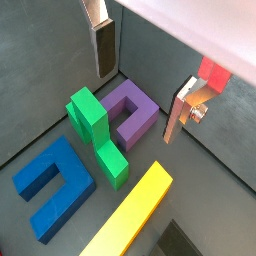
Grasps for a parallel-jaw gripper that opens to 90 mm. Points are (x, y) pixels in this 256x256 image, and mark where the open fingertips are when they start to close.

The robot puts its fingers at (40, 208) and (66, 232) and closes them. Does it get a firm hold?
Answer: Yes

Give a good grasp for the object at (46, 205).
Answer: [[59, 186], [78, 221]]

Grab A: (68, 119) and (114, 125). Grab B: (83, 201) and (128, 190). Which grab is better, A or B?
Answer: A

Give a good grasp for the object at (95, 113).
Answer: [[74, 136], [108, 109]]

